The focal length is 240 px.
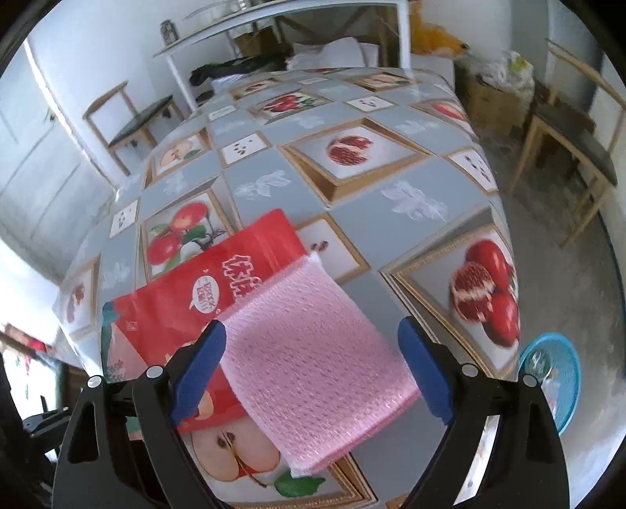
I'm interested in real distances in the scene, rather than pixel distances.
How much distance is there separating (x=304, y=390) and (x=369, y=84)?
0.491m

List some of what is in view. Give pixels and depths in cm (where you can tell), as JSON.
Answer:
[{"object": "pink mesh cloth", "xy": [313, 360]}, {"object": "table", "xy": [352, 219], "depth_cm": 19.2}, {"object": "blue plastic basket", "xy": [552, 376]}, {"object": "cardboard box", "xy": [493, 98]}]

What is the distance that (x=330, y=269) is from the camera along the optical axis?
172 mm

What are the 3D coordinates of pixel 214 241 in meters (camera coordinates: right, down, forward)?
(-0.088, -0.015, 0.208)

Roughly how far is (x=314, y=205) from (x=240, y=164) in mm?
128

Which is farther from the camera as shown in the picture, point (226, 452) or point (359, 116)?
point (359, 116)

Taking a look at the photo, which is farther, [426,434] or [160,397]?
[426,434]

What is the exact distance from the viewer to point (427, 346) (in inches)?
3.23

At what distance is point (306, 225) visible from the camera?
19.8 centimetres

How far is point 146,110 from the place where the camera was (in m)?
1.032

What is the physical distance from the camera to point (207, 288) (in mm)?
171

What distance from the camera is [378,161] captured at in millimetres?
226

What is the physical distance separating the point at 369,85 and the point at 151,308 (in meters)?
0.487

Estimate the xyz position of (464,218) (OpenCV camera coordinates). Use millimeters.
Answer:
(126, -33, 166)

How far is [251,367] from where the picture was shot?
0.367ft

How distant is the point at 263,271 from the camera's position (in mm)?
171

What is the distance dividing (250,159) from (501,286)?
289 millimetres

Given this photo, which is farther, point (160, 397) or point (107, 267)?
point (107, 267)
